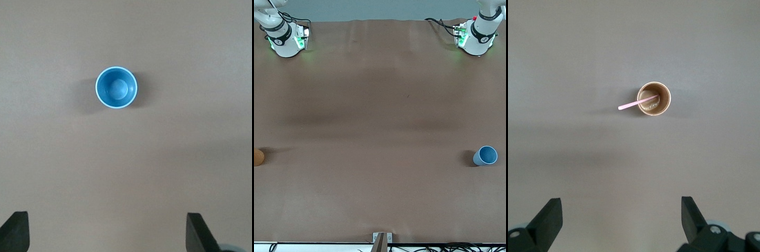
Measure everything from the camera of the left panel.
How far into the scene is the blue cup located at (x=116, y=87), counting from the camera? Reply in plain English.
23.3 inches from the camera.

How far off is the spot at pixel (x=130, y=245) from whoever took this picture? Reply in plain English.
Depth: 25.0 inches.

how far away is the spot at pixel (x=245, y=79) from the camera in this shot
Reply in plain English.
23.6 inches.

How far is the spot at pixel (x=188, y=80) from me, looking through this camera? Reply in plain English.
23.6 inches or so.

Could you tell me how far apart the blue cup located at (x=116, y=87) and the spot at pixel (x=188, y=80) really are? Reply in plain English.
I'd say 6.3 inches.

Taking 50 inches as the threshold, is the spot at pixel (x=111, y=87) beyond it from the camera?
nope

